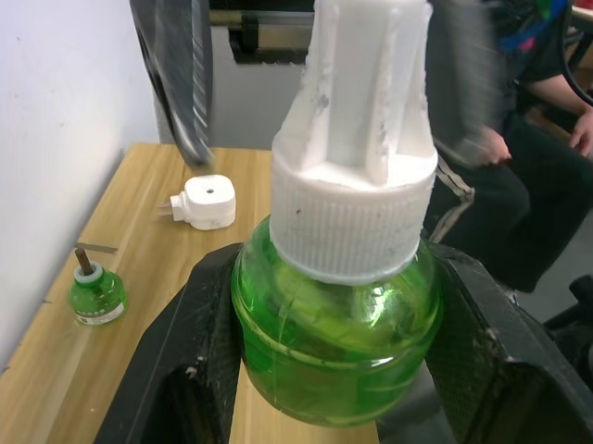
Operator: between the white cap at (354, 186) and the seated person at (541, 140) which is further from camera
Tell me briefly.
Robot: the seated person
Operator: between the point at (62, 395) and the white mosquito repellent heater at (208, 202) which is further from camera
Tell me briefly.
Robot: the white mosquito repellent heater at (208, 202)
Operator: between the point at (73, 287) and the point at (291, 360) which is further from camera
Tell me briefly.
Robot: the point at (73, 287)
Operator: between the point at (386, 347) and the point at (145, 292) which is further from camera
Tell me briefly.
Robot: the point at (145, 292)
Operator: between the point at (231, 229) and the point at (64, 356) which is further from camera
Tell me briefly.
Robot: the point at (231, 229)
Operator: If I drew a straight line from the seated person at (541, 140) to the white mosquito repellent heater at (208, 202), how long would it be (centimeters)? Tell me briefly.
Robot: The distance is about 90 cm.
Operator: Give me the direct distance from the white cap at (354, 186) to the point at (62, 395). Give it in centimeters. Tell me briefly.
Robot: 32 cm or so.
